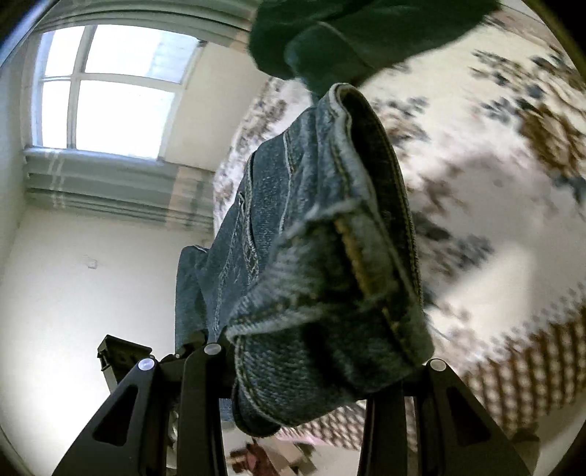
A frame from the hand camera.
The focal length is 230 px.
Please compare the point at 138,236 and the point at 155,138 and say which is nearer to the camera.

point at 155,138

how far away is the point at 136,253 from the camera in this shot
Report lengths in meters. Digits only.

2.14

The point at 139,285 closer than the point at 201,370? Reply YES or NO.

NO

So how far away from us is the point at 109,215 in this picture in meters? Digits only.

2.03

